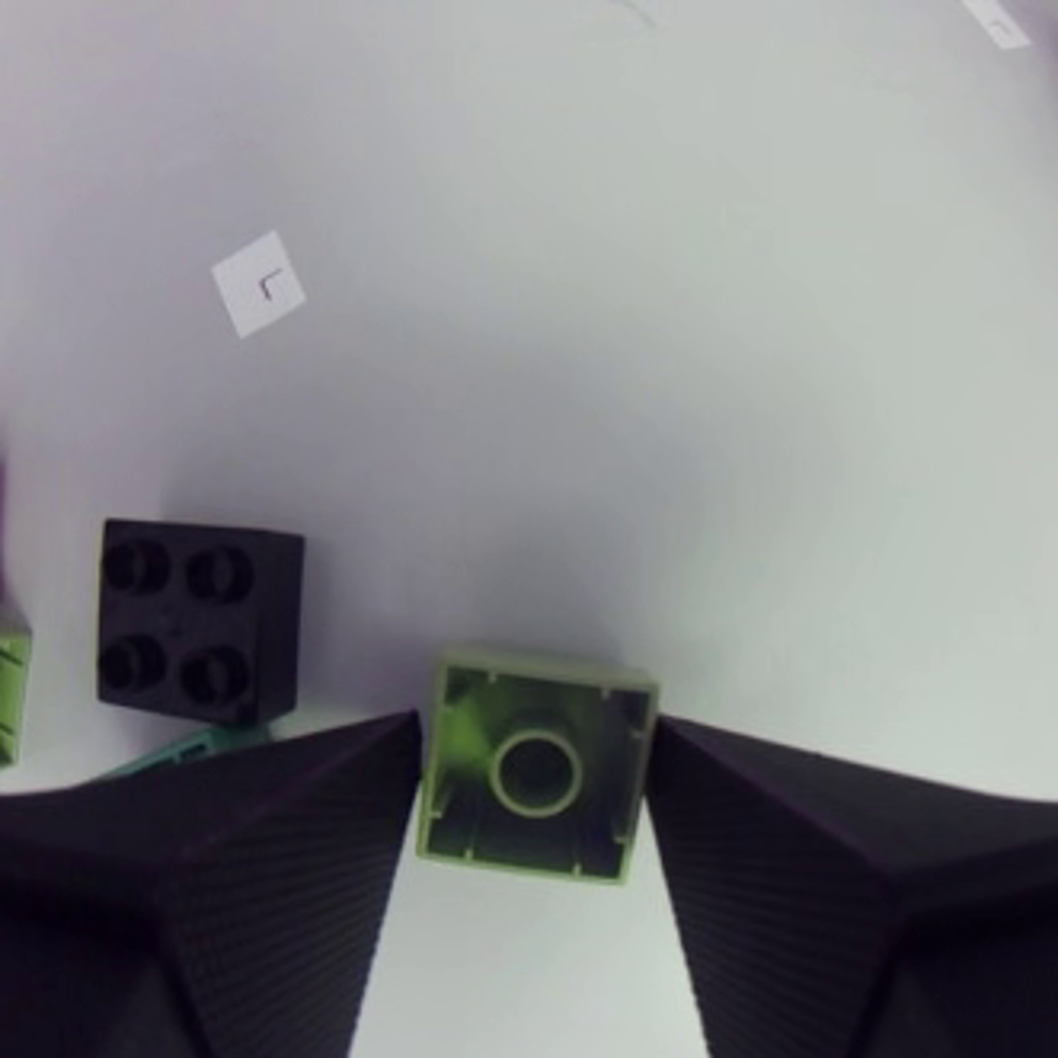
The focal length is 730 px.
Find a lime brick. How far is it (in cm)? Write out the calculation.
Position in the image: (541, 759)
Endpoints: (427, 754), (636, 784)
Size in the image = sqrt((636 - 427)^2 + (784 - 754)^2) = 211 px
Actual size: about 3.6 cm
Distance from the camera = focal length * actual size / size in the image = 730 * 3.6 / 211 = 12.5 cm
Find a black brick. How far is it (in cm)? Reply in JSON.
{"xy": [202, 618], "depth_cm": 10.6}
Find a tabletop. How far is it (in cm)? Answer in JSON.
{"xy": [762, 385], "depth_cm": 12.5}
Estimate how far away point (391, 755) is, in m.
0.109
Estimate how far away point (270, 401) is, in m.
0.126
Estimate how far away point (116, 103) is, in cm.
13.1
